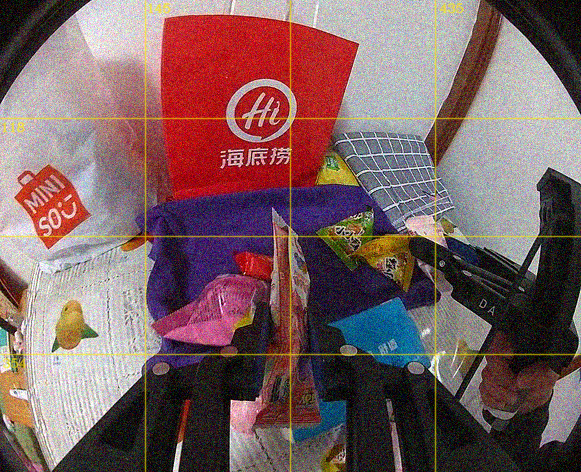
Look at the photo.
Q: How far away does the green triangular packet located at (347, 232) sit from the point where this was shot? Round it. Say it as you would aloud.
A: Thirty centimetres
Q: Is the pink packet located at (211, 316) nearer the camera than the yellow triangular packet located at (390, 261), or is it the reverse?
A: The pink packet
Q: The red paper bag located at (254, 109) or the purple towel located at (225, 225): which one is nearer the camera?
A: The red paper bag
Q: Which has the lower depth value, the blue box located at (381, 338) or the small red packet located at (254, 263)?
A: The blue box
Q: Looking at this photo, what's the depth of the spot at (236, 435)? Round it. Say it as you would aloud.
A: Fifteen centimetres
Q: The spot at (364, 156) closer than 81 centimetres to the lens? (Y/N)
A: Y
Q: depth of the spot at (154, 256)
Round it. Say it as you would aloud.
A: Twenty-one centimetres
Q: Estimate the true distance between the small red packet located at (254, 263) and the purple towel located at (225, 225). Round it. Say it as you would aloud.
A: Eleven centimetres
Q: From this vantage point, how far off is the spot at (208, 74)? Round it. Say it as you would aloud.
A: Sixteen centimetres
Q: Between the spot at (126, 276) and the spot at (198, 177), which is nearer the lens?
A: The spot at (126, 276)
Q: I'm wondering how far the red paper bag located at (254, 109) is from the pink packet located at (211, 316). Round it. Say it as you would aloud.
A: Twenty-two centimetres
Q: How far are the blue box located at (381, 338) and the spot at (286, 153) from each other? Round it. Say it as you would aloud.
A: Twenty-five centimetres
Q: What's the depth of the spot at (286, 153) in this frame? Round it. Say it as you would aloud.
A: Twenty-eight centimetres
